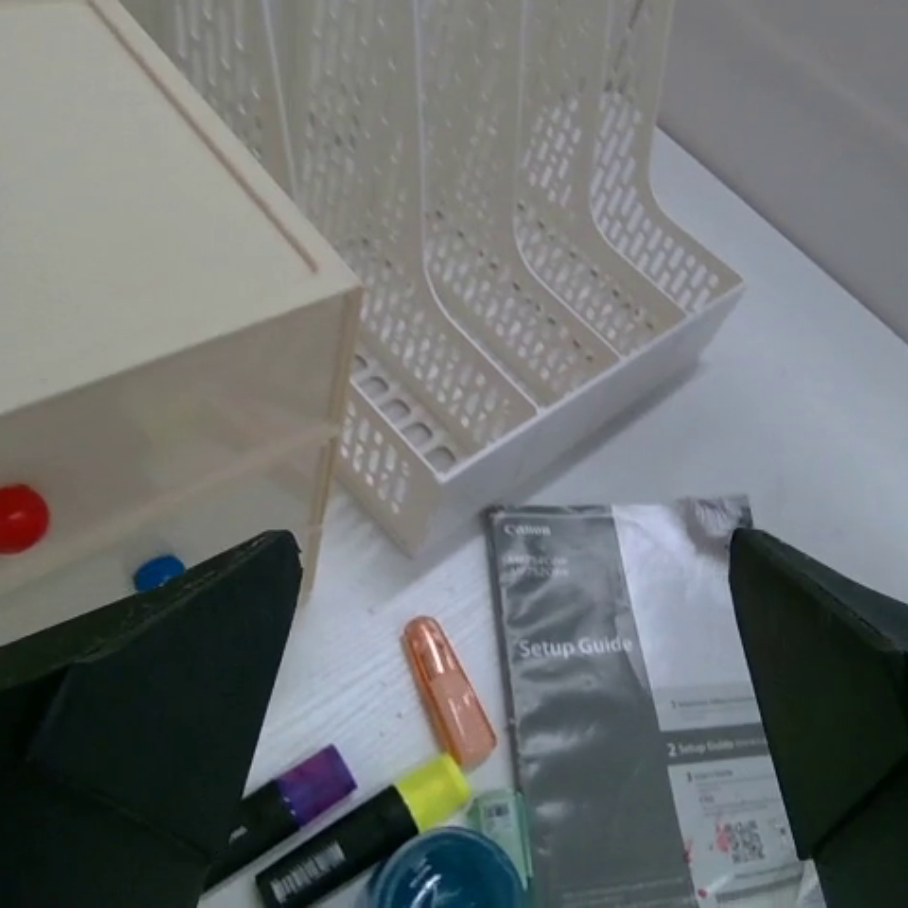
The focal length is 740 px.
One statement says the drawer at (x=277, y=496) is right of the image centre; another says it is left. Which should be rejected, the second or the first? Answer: The first
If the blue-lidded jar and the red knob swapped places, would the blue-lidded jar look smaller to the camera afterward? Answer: No
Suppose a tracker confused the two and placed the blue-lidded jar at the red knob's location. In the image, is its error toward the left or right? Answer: Left
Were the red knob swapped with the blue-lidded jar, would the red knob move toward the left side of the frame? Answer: No
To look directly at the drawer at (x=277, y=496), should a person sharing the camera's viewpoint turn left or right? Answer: Left
